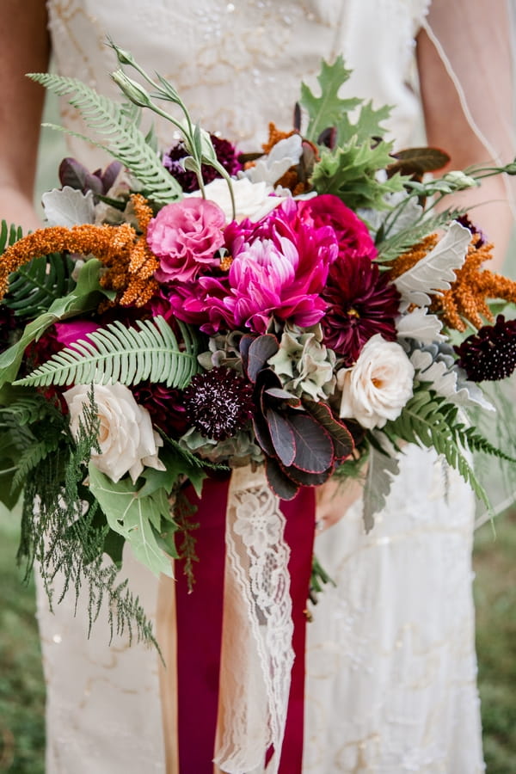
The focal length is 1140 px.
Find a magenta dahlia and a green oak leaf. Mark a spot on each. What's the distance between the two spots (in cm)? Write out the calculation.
Magenta dahlia: pixel (273, 273), depth ≈ 96.1 cm
Green oak leaf: pixel (133, 517), depth ≈ 97.9 cm
Gap across the image ≈ 24.0 cm
Depth gap = 97.9 − 96.1 = 1.8 cm
Straight-line distance = √(gap across the image² + depth gap²) = √(24.0² + 1.8²) = 24.1 cm
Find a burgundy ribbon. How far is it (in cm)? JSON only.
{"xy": [209, 629], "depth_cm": 114.5}
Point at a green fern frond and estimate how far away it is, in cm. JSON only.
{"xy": [124, 357], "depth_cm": 92.7}
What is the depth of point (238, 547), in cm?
107.6
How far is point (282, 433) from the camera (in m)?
0.971
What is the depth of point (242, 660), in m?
1.108
